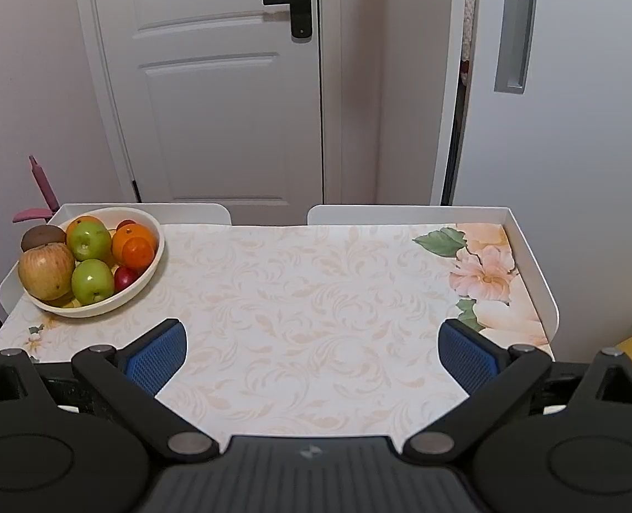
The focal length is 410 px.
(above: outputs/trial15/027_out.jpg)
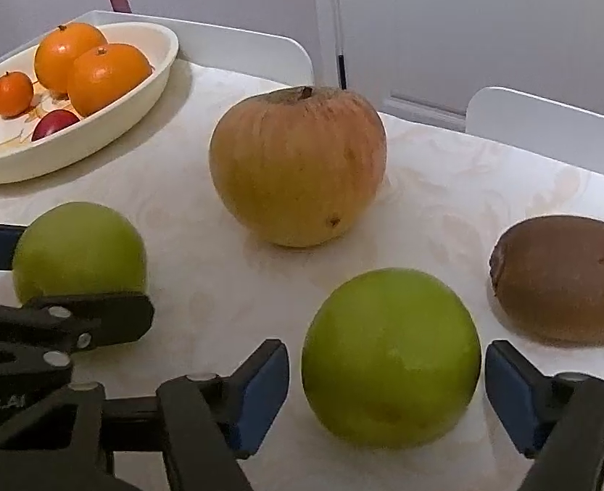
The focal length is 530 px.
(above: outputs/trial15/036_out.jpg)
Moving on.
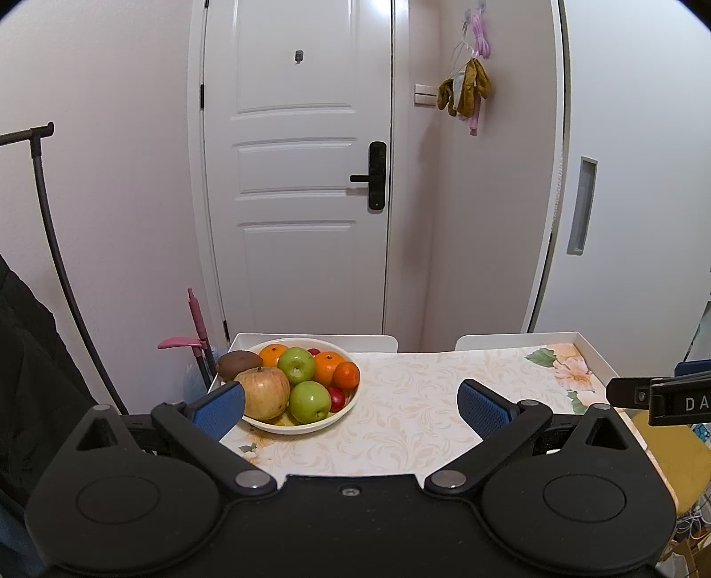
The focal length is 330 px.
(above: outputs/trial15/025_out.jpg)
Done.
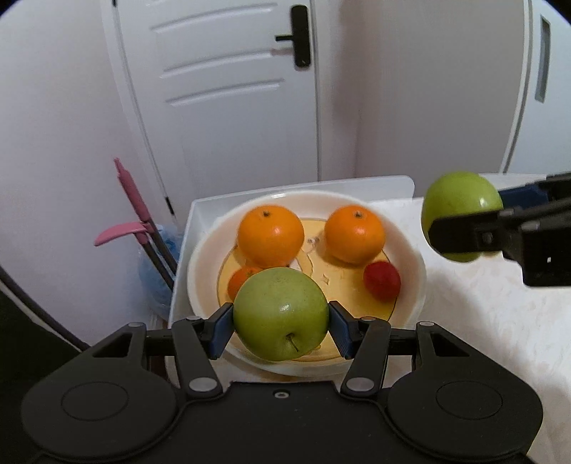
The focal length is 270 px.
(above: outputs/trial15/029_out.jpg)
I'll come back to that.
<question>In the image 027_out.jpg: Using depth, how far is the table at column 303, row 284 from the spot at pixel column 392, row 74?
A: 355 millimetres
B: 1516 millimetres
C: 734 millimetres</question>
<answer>C</answer>
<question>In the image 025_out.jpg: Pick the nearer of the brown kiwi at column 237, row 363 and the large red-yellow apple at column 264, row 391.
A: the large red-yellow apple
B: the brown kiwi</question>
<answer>A</answer>
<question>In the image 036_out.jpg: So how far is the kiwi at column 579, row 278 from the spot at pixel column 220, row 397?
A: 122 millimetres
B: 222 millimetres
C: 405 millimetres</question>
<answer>A</answer>
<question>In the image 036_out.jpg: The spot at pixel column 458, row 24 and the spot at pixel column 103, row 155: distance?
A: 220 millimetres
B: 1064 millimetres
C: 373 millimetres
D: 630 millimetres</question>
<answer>B</answer>
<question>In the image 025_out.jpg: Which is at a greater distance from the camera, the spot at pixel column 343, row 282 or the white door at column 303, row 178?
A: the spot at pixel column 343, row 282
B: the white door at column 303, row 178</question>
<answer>A</answer>
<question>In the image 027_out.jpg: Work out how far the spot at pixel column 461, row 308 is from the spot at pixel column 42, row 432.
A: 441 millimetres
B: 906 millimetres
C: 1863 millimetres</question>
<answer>A</answer>
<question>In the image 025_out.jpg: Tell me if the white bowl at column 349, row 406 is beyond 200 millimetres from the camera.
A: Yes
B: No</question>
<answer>A</answer>
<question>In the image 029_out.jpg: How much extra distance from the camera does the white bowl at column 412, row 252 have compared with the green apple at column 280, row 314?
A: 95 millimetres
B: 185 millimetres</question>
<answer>A</answer>
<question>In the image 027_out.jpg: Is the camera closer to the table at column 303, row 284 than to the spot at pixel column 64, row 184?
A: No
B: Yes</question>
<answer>B</answer>
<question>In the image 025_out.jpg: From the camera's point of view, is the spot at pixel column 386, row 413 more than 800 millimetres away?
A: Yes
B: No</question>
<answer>B</answer>
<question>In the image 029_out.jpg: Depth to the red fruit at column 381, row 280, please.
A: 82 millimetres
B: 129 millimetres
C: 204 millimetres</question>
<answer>C</answer>
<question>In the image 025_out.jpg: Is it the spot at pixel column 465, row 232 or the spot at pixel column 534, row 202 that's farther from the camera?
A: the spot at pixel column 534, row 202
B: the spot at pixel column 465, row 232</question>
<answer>B</answer>
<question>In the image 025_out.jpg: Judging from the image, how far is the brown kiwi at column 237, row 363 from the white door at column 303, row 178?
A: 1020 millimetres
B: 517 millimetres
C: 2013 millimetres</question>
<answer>A</answer>
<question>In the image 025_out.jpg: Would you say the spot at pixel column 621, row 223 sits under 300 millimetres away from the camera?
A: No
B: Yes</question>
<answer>A</answer>
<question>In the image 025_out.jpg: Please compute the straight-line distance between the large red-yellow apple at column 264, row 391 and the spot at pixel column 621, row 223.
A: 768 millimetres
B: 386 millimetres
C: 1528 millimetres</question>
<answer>A</answer>
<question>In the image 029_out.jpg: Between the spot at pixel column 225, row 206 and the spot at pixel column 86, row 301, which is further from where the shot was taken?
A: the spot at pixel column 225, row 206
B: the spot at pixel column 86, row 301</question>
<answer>B</answer>
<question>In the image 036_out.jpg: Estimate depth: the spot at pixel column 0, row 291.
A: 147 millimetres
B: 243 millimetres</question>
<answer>B</answer>
